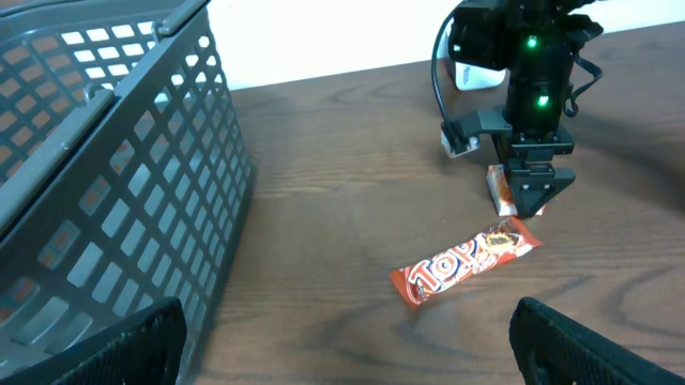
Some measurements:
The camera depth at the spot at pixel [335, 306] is 39.3 cm.
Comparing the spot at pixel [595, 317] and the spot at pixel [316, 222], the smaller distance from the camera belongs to the spot at pixel [595, 317].
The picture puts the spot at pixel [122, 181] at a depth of 23.4 cm.
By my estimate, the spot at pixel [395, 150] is 55.6 cm from the camera.
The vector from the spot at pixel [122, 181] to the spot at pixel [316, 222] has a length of 27.3 cm.
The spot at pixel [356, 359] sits 35.2 cm from the camera.
